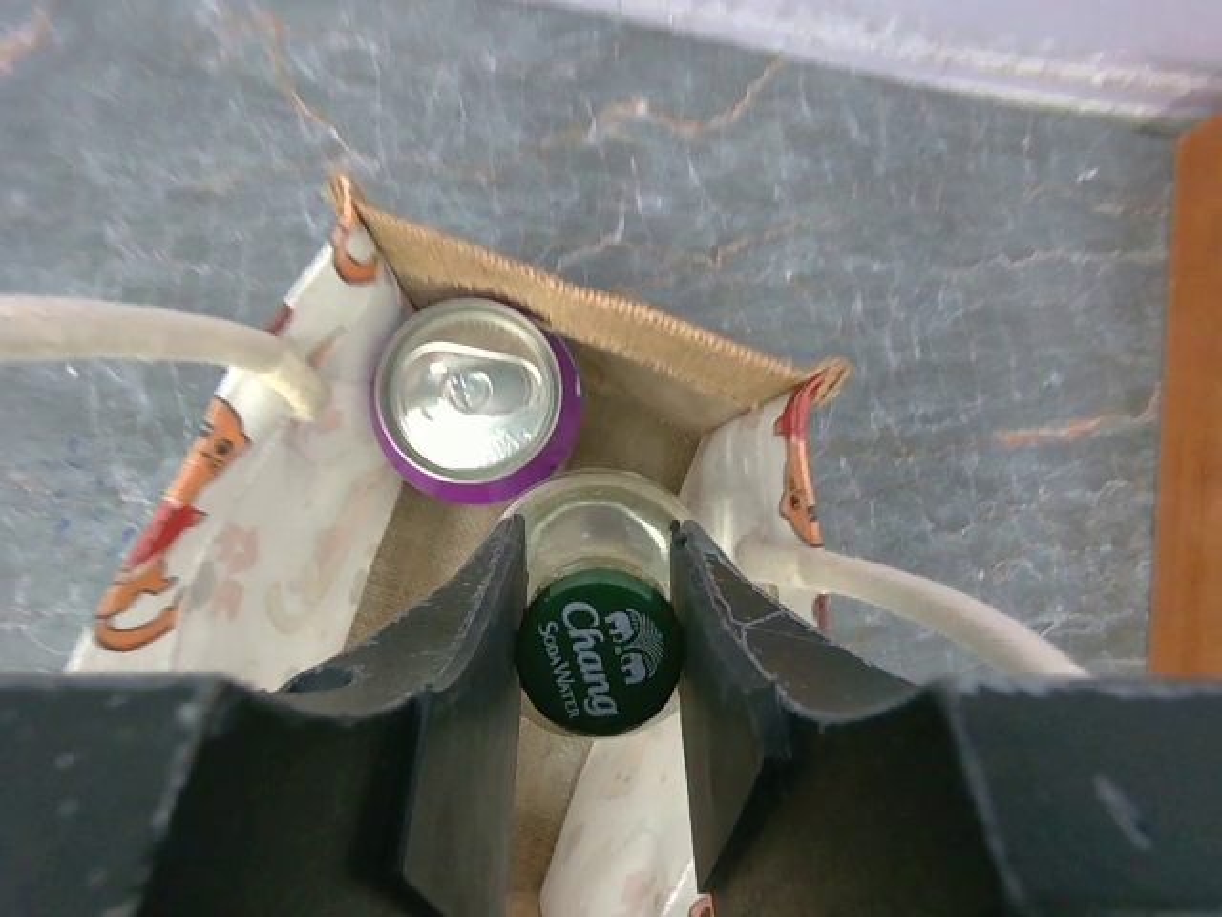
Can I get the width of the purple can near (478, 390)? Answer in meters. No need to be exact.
approximately 0.06 meters
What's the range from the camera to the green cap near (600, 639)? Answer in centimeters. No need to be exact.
approximately 11 centimeters
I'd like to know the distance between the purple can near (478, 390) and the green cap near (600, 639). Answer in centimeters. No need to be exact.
approximately 12 centimeters
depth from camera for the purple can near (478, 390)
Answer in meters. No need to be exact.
approximately 0.22 meters
